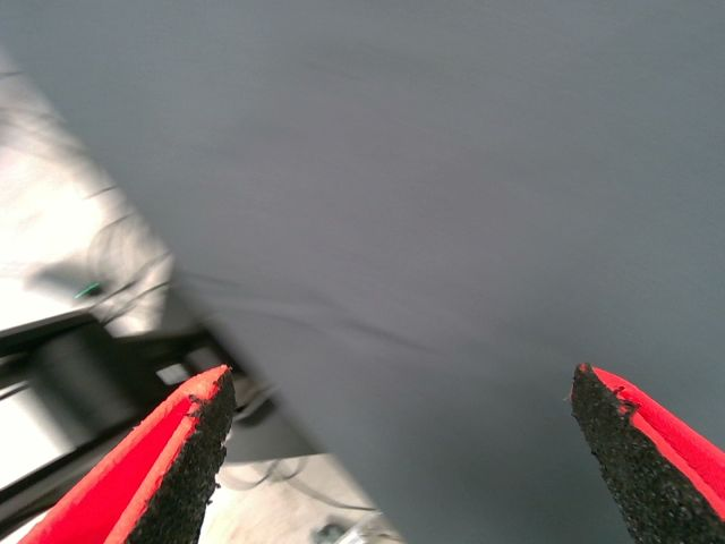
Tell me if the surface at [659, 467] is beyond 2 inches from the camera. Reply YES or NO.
YES.
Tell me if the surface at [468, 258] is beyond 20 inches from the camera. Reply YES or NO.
NO.
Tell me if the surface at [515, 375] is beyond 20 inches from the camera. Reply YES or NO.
NO.
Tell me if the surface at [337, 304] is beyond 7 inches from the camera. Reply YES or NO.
YES.
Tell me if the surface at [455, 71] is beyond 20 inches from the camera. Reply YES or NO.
NO.
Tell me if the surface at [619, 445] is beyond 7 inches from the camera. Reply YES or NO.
NO.
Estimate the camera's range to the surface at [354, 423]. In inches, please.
About 9.5 inches.
